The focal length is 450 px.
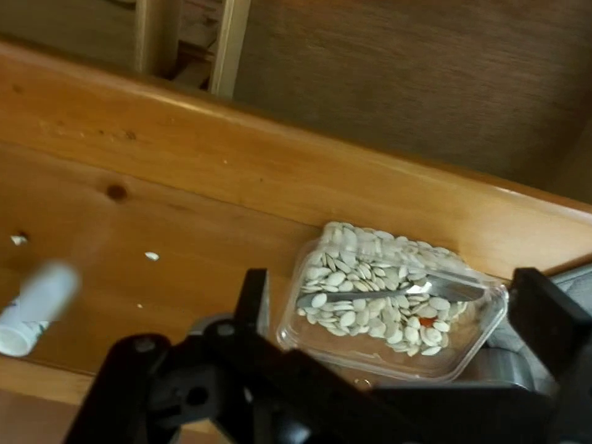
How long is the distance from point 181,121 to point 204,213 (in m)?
0.090

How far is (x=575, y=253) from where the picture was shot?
420mm

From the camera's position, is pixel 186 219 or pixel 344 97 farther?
pixel 344 97

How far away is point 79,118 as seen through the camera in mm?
388

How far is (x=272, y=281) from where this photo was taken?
0.469 metres

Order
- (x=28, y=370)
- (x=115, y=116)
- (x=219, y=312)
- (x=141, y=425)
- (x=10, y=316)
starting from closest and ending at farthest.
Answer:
(x=141, y=425), (x=115, y=116), (x=10, y=316), (x=219, y=312), (x=28, y=370)

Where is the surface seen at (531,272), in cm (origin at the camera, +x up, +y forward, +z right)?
(-1.7, 14.7, 7.7)

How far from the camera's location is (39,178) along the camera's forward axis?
424mm

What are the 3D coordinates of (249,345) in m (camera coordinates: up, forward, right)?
(-0.030, 0.108, -0.011)

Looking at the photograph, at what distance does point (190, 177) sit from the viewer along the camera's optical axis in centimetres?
41.0

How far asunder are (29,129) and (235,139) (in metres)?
0.179

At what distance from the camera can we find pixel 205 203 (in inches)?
16.71

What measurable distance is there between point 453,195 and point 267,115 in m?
0.179

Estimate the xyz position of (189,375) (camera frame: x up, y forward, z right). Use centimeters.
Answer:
(-3.7, 11.1, -2.6)

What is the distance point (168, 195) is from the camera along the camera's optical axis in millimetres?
423

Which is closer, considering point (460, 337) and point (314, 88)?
point (460, 337)

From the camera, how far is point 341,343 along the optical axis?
0.441 m

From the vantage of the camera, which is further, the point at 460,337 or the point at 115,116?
the point at 460,337

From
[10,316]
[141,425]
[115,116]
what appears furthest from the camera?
[10,316]

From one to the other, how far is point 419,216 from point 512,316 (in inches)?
10.36

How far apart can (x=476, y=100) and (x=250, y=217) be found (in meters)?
0.365

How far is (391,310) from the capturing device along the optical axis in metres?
0.420

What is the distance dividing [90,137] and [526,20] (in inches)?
19.98
